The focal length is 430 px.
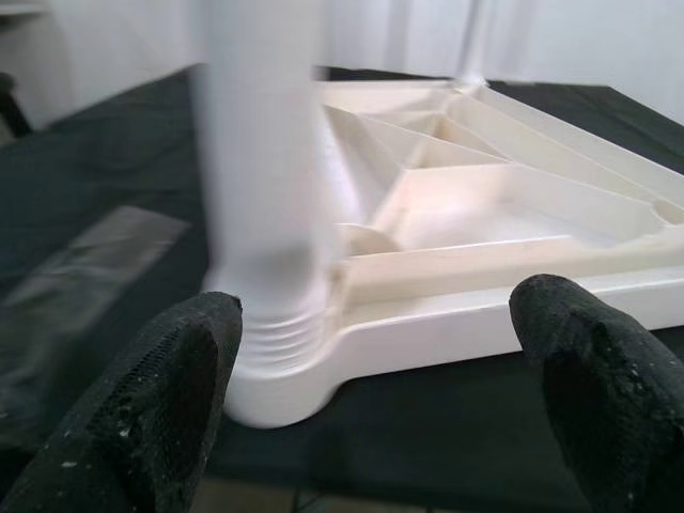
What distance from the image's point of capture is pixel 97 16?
2.698ft

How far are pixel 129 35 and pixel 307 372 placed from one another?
0.894 metres

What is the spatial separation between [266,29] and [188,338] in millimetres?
88

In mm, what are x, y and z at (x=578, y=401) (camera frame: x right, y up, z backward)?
(40, -26, -73)

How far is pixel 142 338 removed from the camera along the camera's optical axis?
0.072 m

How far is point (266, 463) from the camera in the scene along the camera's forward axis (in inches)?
7.33

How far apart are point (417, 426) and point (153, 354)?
15.8 cm

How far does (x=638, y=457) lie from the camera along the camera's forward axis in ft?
0.200

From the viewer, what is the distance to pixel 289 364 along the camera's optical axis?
0.186 m

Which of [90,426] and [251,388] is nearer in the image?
[90,426]

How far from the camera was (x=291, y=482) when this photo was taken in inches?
7.14

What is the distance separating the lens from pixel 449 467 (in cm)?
18.5

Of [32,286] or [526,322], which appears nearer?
[526,322]

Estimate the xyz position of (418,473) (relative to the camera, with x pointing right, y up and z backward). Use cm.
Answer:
(3.2, -9.5, -18.4)

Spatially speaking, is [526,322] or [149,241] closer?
[526,322]

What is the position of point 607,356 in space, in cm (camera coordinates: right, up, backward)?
(4.1, -1.6, -6.7)

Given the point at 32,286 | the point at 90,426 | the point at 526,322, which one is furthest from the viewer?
the point at 32,286

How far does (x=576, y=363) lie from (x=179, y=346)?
6.8 cm

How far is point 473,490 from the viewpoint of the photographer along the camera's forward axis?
178mm

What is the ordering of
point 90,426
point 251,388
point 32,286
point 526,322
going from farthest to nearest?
point 32,286
point 251,388
point 526,322
point 90,426

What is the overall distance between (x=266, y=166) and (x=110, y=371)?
87 millimetres

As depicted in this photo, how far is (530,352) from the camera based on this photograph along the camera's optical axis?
0.091 meters

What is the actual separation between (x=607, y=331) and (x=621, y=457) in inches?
0.73
